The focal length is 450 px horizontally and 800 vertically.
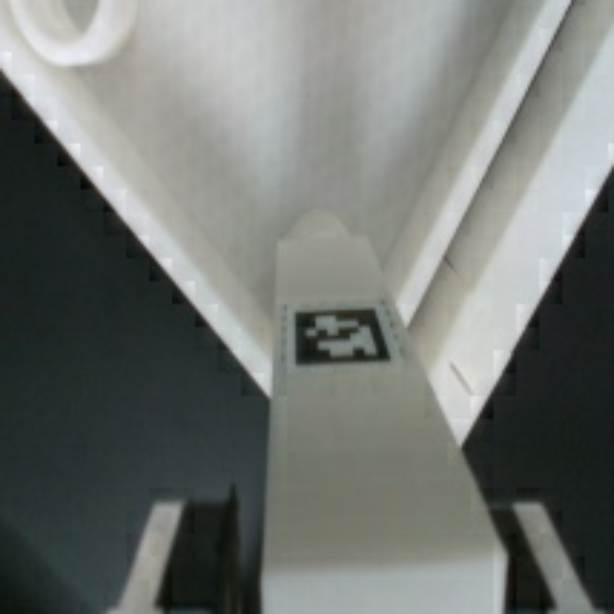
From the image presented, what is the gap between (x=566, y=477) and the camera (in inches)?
8.01

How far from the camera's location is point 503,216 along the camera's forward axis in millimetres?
157

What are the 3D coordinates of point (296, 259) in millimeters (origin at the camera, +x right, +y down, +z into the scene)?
(-3, -8, 143)

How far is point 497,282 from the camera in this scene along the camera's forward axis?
0.519 feet

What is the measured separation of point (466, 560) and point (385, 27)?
0.13 metres

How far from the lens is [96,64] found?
16.2 cm

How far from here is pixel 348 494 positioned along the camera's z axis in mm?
68

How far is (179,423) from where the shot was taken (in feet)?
0.63

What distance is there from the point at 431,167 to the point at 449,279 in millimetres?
27

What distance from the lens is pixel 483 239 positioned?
0.523 ft

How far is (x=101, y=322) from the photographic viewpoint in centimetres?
18.3

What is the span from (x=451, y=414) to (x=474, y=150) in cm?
5.4

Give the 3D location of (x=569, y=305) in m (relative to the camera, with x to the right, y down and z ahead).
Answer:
(0.110, 0.000, 0.189)

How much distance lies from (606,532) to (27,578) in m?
0.26

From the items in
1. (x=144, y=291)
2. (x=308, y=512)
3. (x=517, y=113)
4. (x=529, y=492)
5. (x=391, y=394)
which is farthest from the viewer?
(x=529, y=492)

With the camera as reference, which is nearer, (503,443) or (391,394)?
(391,394)

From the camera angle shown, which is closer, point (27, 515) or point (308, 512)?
point (308, 512)

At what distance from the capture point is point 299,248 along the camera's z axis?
0.490 ft

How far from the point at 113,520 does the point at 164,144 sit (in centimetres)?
9.6

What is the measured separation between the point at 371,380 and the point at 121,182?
3.72 inches

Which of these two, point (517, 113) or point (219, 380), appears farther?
point (219, 380)

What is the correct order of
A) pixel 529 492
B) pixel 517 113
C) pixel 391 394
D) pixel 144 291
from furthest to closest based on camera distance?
pixel 529 492 > pixel 144 291 > pixel 517 113 > pixel 391 394

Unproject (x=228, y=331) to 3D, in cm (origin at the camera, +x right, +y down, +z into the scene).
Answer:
(-2.7, 0.5, 15.7)
